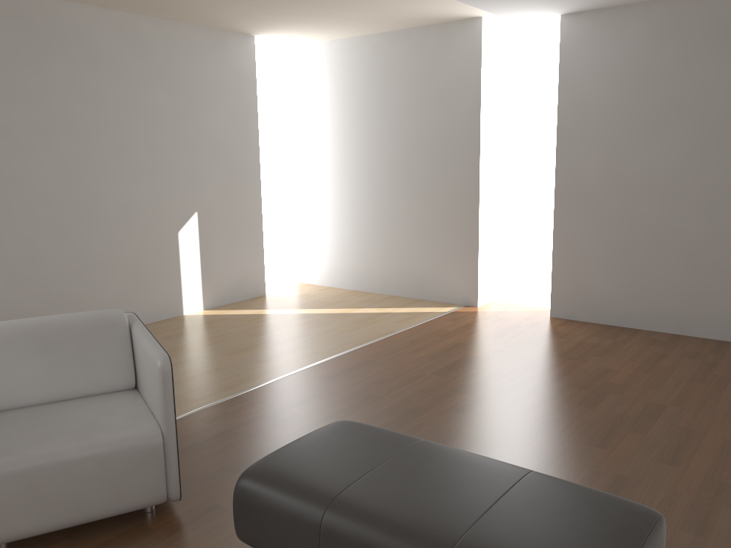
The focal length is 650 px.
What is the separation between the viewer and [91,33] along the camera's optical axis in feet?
16.5

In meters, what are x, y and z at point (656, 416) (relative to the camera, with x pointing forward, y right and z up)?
(3.53, 1.57, -0.77)

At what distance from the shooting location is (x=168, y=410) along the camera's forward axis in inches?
99.0

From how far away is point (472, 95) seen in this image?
19.2 feet

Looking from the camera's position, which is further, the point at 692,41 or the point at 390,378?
the point at 692,41

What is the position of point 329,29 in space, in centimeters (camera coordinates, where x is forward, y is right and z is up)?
(611, -34, 229)

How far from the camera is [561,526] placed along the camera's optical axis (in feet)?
6.17

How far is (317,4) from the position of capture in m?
5.14

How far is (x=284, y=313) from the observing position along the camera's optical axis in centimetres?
599

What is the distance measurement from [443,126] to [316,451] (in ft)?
14.1

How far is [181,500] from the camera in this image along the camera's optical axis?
273 cm

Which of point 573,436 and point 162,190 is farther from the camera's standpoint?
point 162,190

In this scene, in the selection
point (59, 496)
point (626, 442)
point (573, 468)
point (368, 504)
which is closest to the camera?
point (368, 504)

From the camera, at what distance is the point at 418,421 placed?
3502mm

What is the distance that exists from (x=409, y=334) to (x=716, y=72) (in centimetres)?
295

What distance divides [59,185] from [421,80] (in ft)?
10.8

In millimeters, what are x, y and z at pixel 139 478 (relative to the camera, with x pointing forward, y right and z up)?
(2497, -868, -785)

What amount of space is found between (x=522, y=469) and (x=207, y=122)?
475cm

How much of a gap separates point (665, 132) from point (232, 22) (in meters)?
3.71

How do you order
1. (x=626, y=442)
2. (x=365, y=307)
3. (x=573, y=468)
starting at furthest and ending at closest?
(x=365, y=307), (x=626, y=442), (x=573, y=468)

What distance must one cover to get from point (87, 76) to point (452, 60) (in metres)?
3.09

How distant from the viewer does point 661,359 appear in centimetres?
450

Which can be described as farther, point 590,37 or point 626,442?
point 590,37
